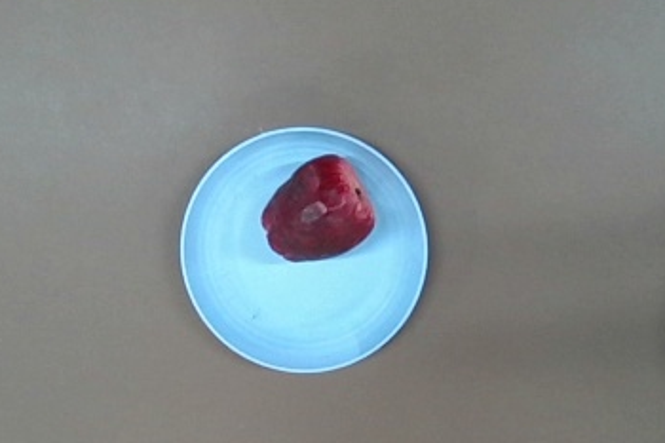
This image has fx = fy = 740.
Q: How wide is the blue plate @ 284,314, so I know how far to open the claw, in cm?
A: approximately 20.1 centimetres
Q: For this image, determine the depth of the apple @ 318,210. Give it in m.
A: approximately 0.532 metres
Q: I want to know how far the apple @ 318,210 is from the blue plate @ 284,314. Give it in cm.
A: approximately 12.2 centimetres
